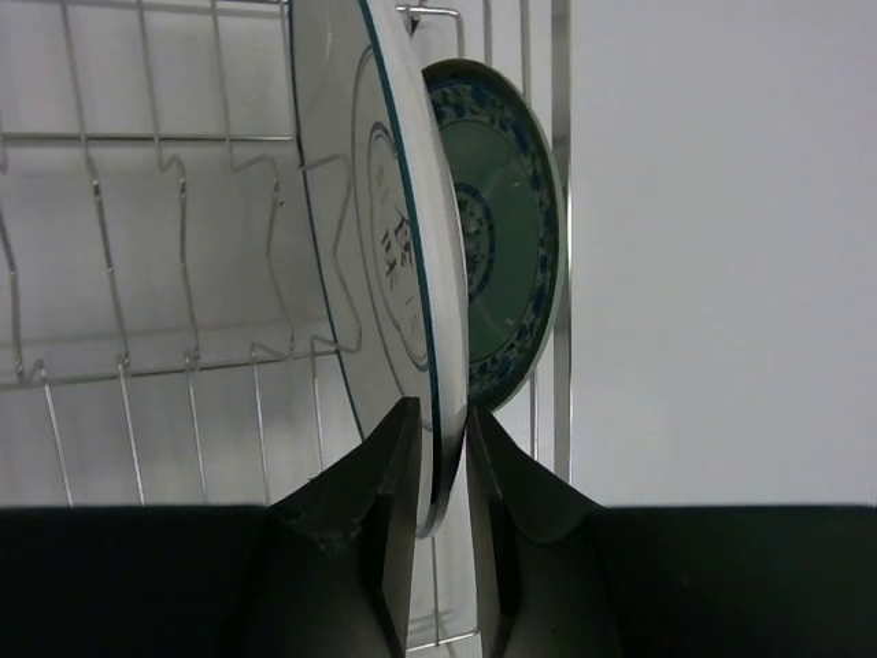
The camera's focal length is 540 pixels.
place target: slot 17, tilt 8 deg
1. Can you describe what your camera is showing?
Two dark gripper fingers are at the edge of a white plate with a dark blue-green rim line and dark markings, with a green plate with a blue patterned border behind it and a wire rack around them.
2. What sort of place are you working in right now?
I'm at a metal wire rack with a plain white surface behind and beside it.
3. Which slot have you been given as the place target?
Slot 17
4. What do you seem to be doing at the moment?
I seem to be putting a plate into a wire rack or taking one out of it.
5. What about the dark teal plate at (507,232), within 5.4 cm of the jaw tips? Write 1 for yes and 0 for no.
0
